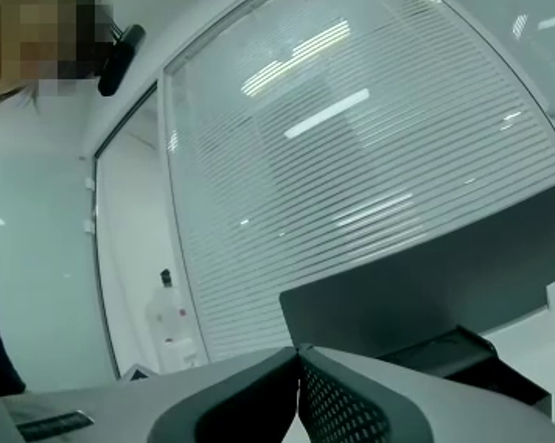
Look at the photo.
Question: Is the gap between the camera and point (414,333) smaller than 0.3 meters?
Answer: No.

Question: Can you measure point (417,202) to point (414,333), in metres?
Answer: Approx. 0.304 meters.

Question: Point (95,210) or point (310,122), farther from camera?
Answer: Point (95,210).

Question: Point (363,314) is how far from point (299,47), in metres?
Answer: Approx. 0.905 meters.

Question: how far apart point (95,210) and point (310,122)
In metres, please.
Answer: Approx. 1.585 meters.

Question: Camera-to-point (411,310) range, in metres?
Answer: Approx. 0.444 meters.

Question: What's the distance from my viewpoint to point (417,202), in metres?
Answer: Approx. 0.504 meters.

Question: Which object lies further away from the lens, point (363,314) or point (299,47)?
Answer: Point (299,47).

